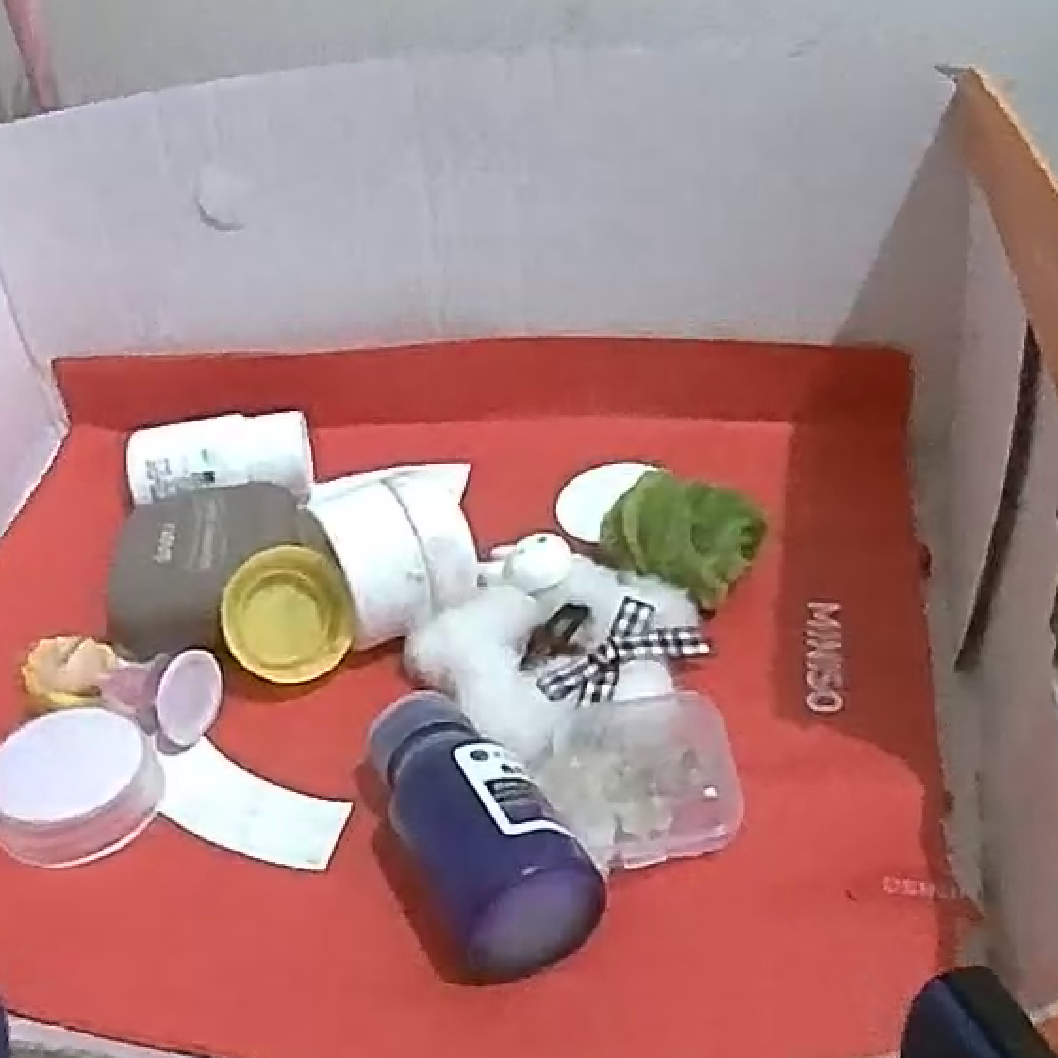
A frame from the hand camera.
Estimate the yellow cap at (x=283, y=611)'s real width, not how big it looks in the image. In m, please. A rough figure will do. 0.03 m
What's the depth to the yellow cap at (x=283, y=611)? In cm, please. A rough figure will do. 27 cm
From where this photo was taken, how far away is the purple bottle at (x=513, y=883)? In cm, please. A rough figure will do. 19 cm
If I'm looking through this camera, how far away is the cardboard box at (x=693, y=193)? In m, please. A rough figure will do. 0.27 m
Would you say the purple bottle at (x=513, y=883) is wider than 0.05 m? no
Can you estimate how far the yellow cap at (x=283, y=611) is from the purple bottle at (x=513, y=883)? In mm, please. 102 mm
